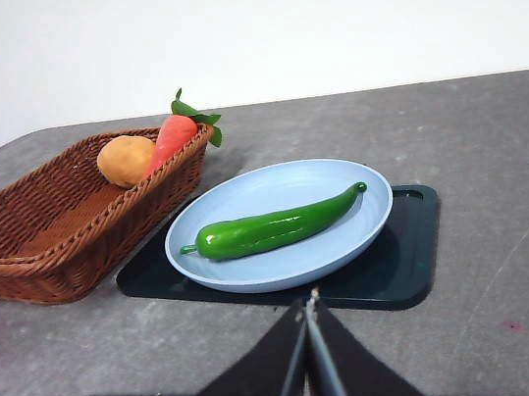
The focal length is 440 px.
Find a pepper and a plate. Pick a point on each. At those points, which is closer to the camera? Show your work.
Pepper: at (254, 234), depth ≈ 35.8 cm
Plate: at (293, 183), depth ≈ 45.8 cm
Comparison: 35.8 < 45.8
Closer: pepper
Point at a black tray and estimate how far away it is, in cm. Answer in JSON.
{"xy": [390, 276], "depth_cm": 32.0}
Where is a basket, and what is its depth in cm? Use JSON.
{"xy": [62, 224], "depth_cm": 49.2}
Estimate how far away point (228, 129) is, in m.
0.704
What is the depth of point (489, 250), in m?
0.331
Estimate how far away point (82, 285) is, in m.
0.371
